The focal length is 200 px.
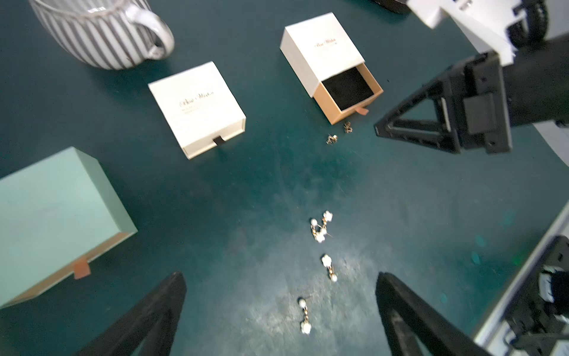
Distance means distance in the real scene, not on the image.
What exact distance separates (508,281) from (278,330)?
1.196 ft

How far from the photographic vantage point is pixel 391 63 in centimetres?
36.4

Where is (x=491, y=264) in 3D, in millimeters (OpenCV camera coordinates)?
(323, 131, 306)

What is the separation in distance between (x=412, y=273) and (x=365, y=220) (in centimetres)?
9.1

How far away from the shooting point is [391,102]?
1.114ft

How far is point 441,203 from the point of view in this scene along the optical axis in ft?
1.022

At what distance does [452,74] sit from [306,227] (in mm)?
199

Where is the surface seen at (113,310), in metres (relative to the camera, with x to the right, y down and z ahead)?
(-0.161, 0.121, 0.188)

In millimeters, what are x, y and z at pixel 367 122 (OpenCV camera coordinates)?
(134, -77, 317)

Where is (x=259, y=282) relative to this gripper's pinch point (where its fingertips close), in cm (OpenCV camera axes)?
(-2.7, 6.4, 12.8)

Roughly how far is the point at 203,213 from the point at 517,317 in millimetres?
452

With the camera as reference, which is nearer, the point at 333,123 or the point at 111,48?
the point at 111,48

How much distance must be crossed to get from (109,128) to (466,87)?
356 mm

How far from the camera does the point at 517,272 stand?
0.315m

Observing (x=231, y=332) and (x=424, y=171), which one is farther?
(x=424, y=171)

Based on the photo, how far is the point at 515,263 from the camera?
31.8 centimetres

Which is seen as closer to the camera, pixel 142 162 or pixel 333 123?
pixel 142 162

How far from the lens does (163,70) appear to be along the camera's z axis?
25.8 centimetres

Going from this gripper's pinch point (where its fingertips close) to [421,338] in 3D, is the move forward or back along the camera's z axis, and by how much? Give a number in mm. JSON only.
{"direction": "back", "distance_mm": 27}

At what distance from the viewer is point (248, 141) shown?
0.262m

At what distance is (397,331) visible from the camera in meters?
0.082

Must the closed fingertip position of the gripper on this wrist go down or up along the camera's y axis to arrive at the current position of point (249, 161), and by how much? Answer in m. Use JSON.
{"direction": "up", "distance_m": 0.065}

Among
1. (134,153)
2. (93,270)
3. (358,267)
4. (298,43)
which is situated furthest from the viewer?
(298,43)

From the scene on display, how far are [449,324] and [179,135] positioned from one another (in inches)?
8.96

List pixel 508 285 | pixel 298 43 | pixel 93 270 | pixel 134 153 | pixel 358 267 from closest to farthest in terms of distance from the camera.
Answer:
pixel 93 270 < pixel 134 153 < pixel 358 267 < pixel 298 43 < pixel 508 285

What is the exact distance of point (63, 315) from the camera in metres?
0.180

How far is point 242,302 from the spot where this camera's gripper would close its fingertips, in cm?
15.1
